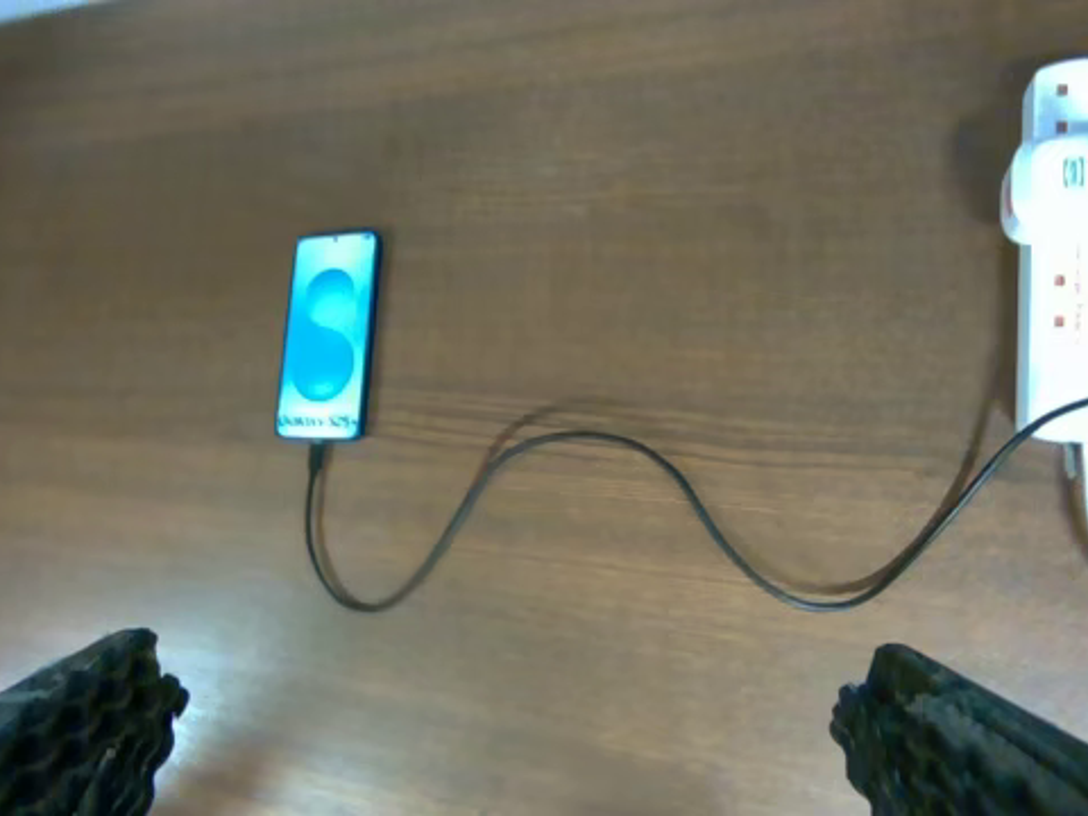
What's the biggest dimension of the phone? Roughly is fine. Say it as you would aloud.

one hundred fifty-seven millimetres

